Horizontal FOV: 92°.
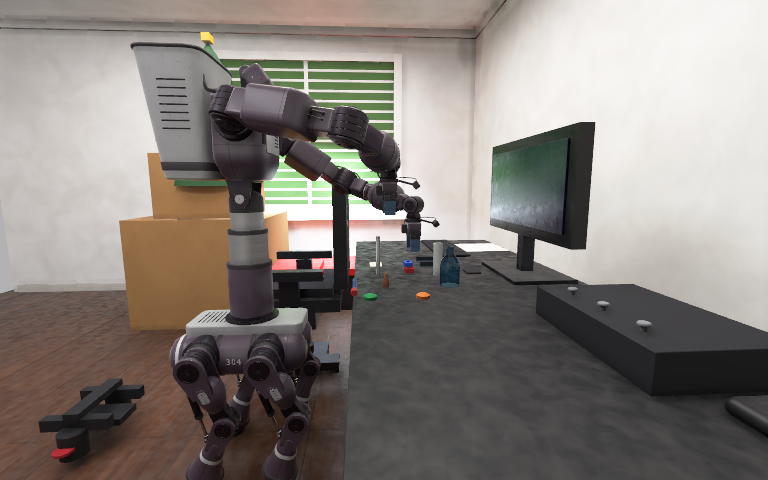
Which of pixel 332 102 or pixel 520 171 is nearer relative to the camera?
pixel 520 171

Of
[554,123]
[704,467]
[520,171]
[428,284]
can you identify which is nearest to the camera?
[704,467]

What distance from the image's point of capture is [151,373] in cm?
220.4

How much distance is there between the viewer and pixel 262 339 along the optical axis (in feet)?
4.283

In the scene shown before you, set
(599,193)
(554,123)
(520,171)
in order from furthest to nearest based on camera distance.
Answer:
1. (554,123)
2. (599,193)
3. (520,171)

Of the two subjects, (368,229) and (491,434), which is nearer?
(491,434)

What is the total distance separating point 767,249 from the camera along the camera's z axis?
112.4cm

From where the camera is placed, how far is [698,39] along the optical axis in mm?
1343

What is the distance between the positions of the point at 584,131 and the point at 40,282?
513.8 cm

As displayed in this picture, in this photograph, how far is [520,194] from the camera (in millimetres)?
1471

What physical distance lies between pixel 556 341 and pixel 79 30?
16.054 feet

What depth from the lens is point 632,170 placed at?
1676mm

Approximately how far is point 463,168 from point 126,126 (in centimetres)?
350.1

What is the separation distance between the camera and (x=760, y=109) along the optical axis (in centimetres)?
113.9

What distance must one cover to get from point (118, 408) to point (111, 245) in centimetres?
292.7

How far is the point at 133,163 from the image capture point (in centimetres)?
381.3

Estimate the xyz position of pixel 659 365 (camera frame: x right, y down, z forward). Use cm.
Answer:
(46.3, 21.1, 62.4)

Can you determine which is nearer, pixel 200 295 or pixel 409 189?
pixel 200 295

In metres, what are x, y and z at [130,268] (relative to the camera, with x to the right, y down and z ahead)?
(-1.903, 0.214, 2.788)

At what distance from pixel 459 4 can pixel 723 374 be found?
3.518m

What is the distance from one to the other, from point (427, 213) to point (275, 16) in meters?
2.428

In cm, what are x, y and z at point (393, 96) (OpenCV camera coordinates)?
(9.9, -149.7, 387.5)

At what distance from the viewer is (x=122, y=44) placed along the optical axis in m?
3.648
